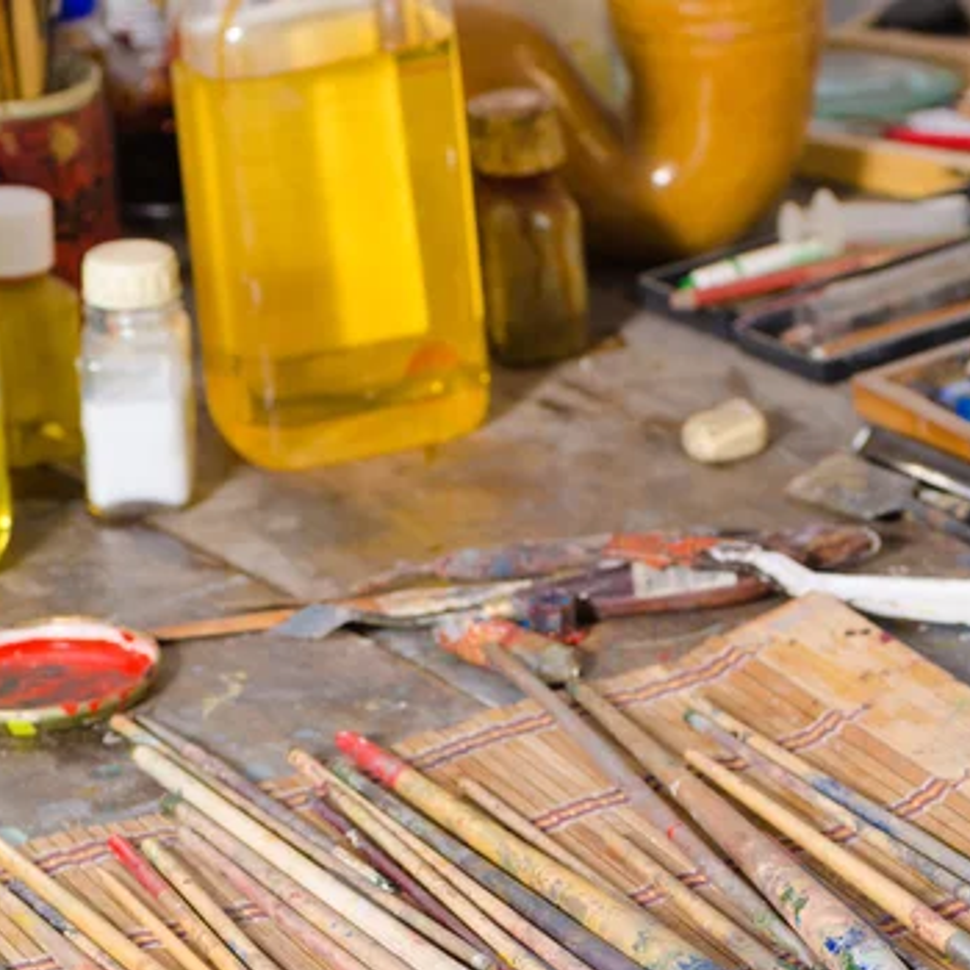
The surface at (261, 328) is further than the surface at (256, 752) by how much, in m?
0.27 m
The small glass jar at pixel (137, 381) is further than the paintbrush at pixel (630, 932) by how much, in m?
0.40 m
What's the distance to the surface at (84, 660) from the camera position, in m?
1.67 m
